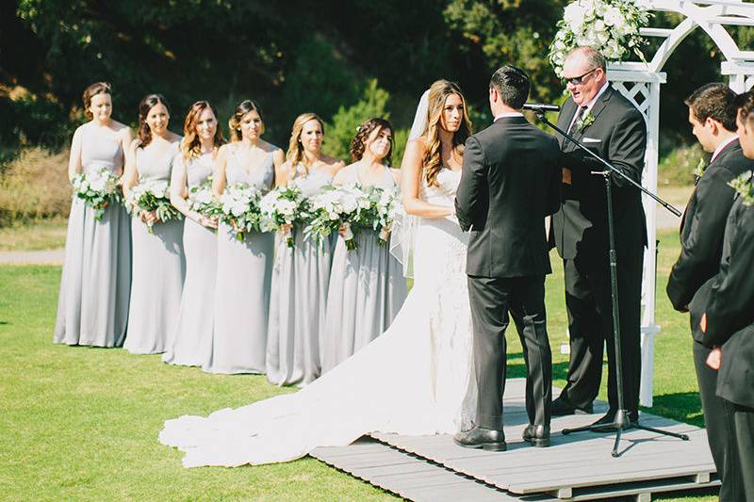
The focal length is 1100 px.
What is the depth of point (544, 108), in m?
6.793
